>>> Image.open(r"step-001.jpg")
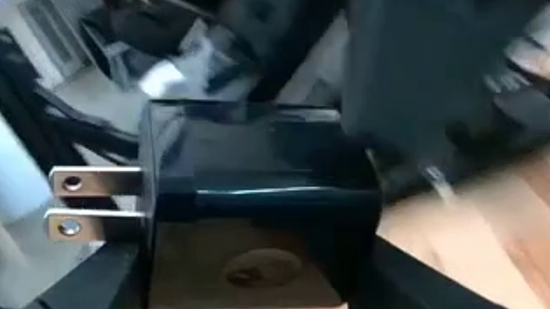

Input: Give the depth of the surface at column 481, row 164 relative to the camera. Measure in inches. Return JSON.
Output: {"value_in": 21.1}
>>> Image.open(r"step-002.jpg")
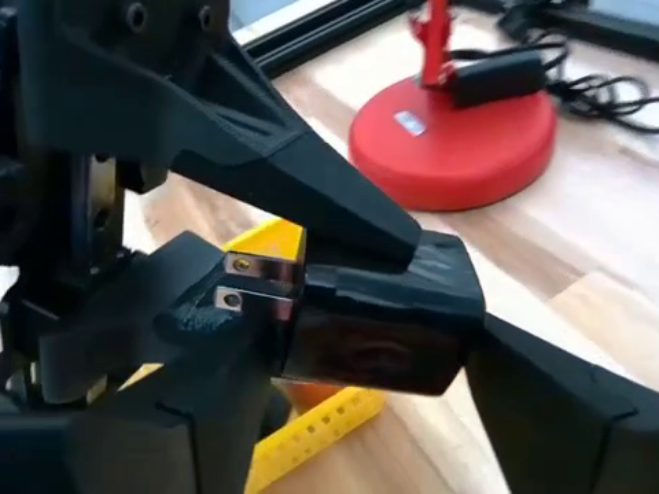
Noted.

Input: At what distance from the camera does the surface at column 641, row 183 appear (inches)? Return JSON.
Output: {"value_in": 10.9}
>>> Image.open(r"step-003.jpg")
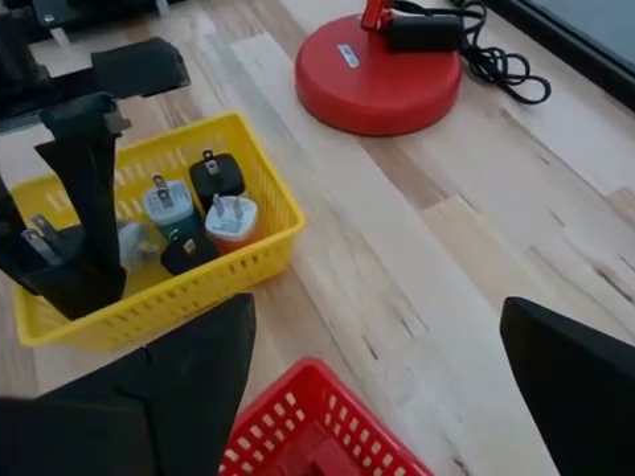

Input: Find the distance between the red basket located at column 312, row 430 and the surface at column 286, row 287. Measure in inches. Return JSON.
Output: {"value_in": 3.6}
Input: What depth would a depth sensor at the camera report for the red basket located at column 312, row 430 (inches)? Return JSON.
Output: {"value_in": 9.1}
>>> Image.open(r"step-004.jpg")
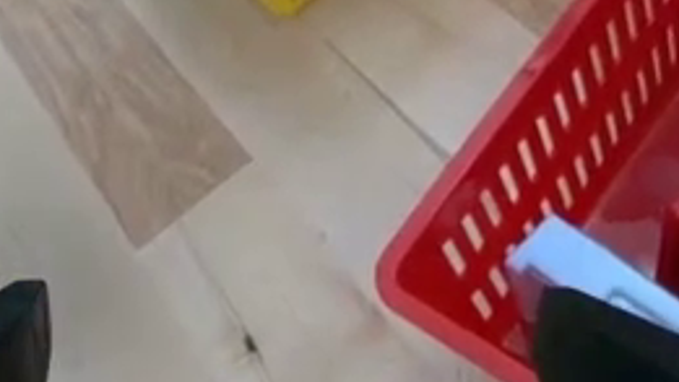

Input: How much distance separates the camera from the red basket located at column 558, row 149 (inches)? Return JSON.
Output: {"value_in": 7.9}
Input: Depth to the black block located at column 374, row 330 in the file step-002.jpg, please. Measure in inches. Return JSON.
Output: {"value_in": 3.5}
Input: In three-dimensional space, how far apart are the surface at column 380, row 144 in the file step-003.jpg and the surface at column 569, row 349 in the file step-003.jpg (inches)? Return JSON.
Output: {"value_in": 11.4}
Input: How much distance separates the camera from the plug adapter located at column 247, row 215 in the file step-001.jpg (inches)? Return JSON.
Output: {"value_in": 3.5}
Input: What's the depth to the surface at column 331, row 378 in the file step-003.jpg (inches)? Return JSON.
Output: {"value_in": 7.6}
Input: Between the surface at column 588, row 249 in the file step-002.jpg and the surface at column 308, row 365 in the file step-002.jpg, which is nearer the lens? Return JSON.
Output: {"value": "surface at column 308, row 365 in the file step-002.jpg"}
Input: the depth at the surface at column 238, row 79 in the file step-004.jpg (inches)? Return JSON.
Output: {"value_in": 11.0}
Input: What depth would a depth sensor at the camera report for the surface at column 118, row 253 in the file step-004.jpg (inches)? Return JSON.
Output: {"value_in": 10.2}
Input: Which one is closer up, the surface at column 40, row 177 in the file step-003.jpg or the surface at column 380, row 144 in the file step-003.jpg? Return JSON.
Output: {"value": "surface at column 40, row 177 in the file step-003.jpg"}
